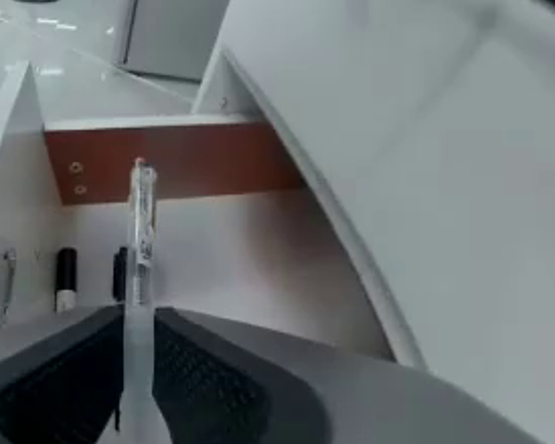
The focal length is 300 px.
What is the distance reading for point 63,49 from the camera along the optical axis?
0.83 m

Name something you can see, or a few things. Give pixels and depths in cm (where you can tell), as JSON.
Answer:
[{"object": "open drawer", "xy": [167, 163], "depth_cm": 23.2}, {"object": "clear pen", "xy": [136, 252]}]

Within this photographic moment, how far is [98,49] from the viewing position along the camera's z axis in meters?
0.92

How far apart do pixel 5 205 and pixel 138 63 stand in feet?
3.36

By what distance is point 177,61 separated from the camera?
37.78 inches

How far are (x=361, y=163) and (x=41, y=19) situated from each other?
1.55 meters

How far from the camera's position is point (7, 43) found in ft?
2.29

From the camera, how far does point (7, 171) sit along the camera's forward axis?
0.10m

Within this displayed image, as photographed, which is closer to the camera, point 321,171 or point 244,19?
point 321,171

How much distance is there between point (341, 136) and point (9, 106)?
153 millimetres

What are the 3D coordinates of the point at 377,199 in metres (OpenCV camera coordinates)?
(0.034, -0.007, 0.111)

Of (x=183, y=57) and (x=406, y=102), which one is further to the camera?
(x=183, y=57)

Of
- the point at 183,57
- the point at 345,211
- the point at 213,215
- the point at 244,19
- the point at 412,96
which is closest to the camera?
the point at 412,96

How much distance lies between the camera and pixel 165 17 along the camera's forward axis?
0.80 m

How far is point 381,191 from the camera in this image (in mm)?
110

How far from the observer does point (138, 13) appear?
2.449 feet

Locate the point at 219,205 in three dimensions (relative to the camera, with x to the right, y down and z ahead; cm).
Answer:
(-5.2, -1.4, 28.4)

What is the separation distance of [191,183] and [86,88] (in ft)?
2.67
